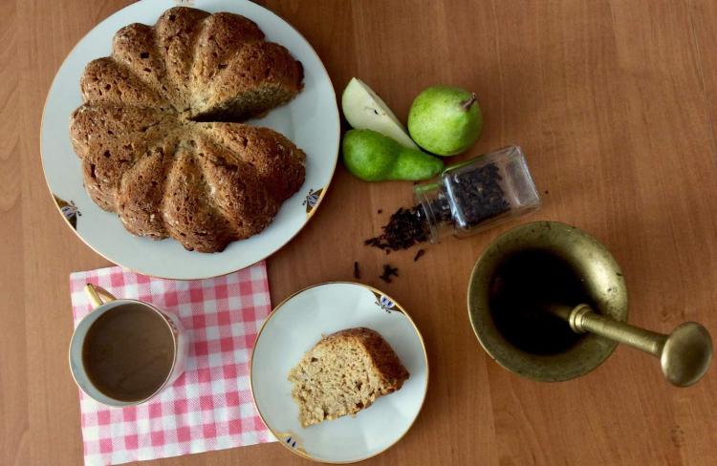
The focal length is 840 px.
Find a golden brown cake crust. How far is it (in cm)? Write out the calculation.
Location: (175, 131)
Edges: (179, 7), (198, 249)
Size in pixels = √((198 − 179)² + (249 − 7)²) = 243 px
Physical size ≈ 22.5 cm
Distance from the camera = focal length × physical size / size in pixels = 840 × 22.5 / 243 = 77.8 cm
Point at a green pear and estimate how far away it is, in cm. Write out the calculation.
Location: (385, 158)
Edges: (342, 148), (440, 171)
Size in pixels = √((440 − 342)² + (171 − 148)²) = 101 px
Physical size ≈ 9.6 cm
Distance from the camera = focal length × physical size / size in pixels = 840 × 9.6 / 101 = 79.8 cm
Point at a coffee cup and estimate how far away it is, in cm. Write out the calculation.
Location: (126, 349)
Edges: (71, 342), (185, 359)
Size in pixels = √((185 − 71)² + (359 − 342)²) = 115 px
Physical size ≈ 10.8 cm
Distance from the camera = focal length × physical size / size in pixels = 840 × 10.8 / 115 = 78.9 cm
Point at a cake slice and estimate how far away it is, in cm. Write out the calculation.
Location: (344, 375)
Edges: (294, 399), (393, 351)
Size in pixels = √((393 − 294)² + (399 − 351)²) = 110 px
Physical size ≈ 10.3 cm
Distance from the camera = focal length × physical size / size in pixels = 840 × 10.3 / 110 = 78.7 cm
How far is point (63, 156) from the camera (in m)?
0.815
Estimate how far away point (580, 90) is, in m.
0.856
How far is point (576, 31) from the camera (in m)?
0.861
